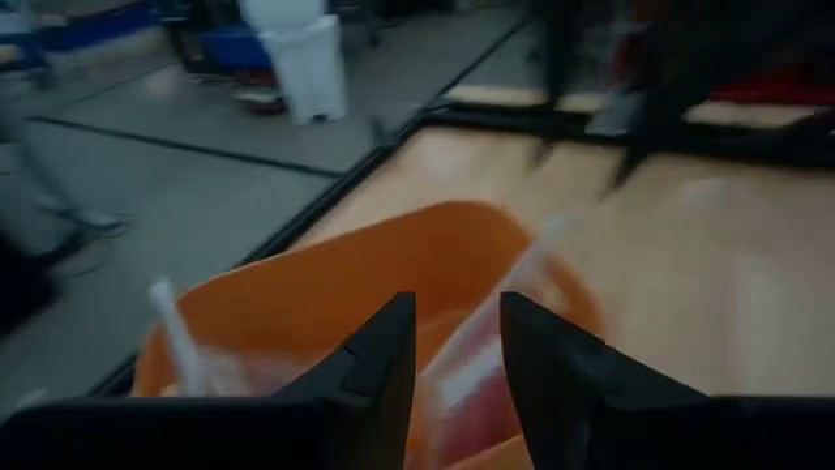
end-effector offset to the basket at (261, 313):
Left 0.137 metres / down 0.116 metres / forward 0.198 metres.
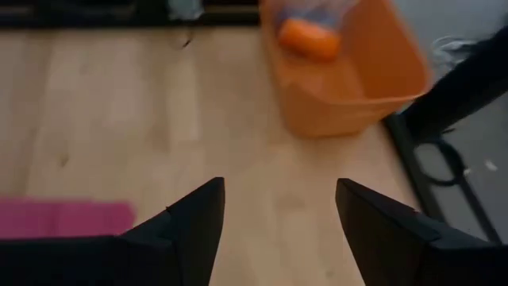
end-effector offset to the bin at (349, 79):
Right 0.153 metres / up 0.003 metres / forward 0.369 metres.
